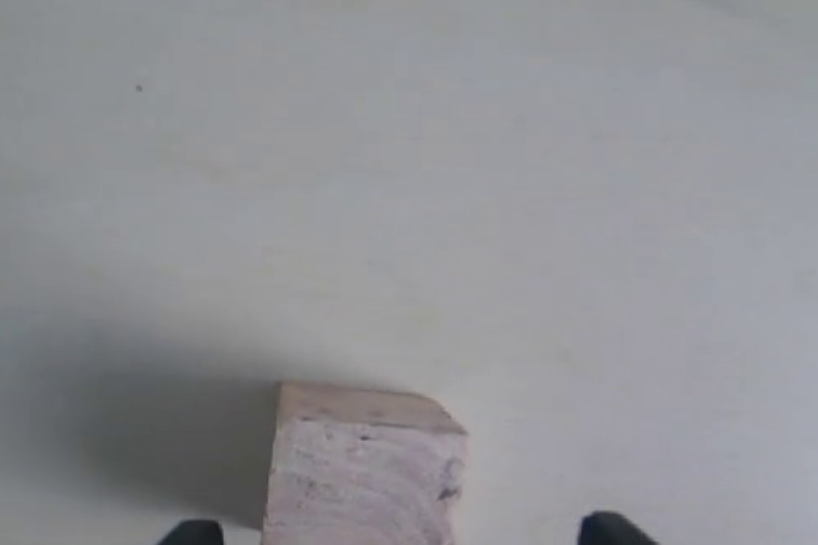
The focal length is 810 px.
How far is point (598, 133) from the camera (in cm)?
20.7
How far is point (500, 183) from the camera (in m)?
0.20
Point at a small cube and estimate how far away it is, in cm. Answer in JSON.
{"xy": [366, 472], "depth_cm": 16.0}
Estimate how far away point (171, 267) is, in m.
0.20
